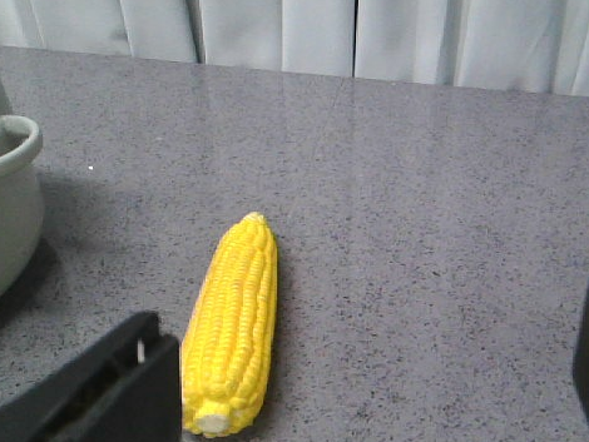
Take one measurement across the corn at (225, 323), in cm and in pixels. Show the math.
Physical size ≈ 4.7 cm
Edges: (190, 320), (274, 329)
Apparent size = √((274 − 190)² + (329 − 320)²) = 84 px
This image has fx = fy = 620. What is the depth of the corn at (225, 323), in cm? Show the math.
Distance = focal length × physical size ÷ apparent size = 620 × 4.7 ÷ 84 = 34.7 cm
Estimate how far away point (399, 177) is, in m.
0.573
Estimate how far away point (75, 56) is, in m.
0.776
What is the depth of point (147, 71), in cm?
74.9
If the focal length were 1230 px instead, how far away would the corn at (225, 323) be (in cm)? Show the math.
Distance = focal length × physical size ÷ apparent size = 1230 × 4.7 ÷ 84 = 68.8 cm
